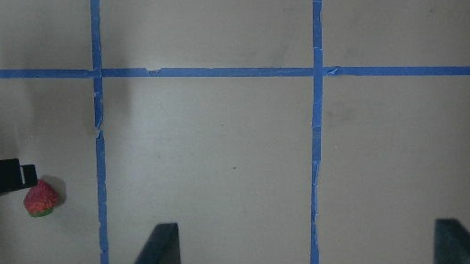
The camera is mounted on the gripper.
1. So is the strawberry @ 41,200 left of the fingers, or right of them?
left
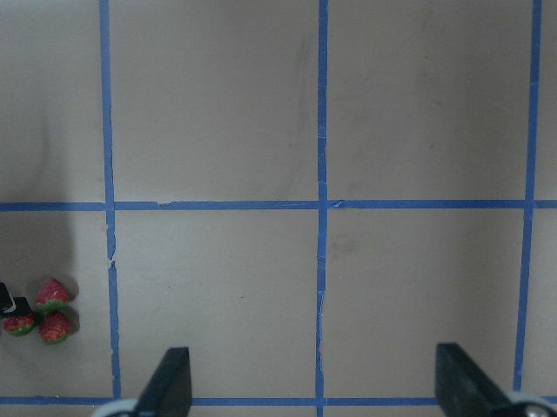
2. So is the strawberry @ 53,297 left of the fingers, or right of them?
left
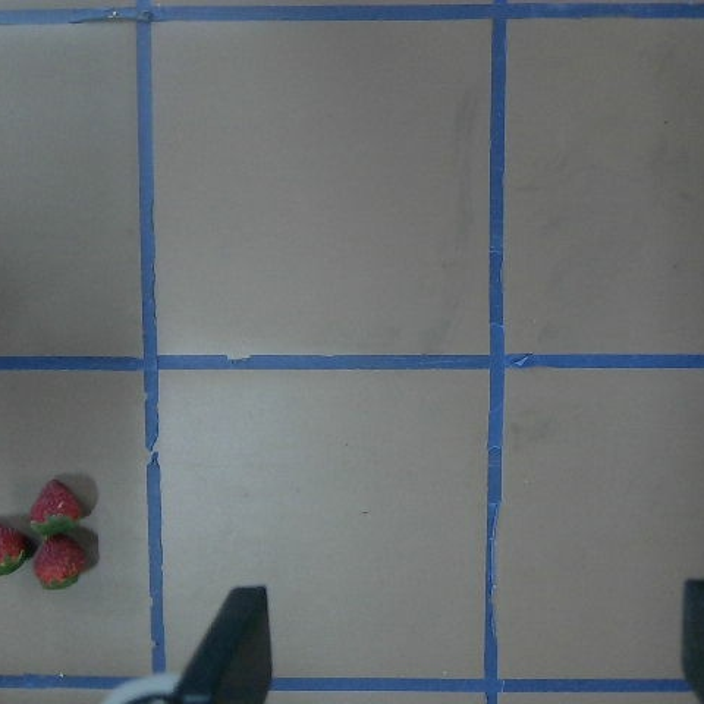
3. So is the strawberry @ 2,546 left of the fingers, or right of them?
left
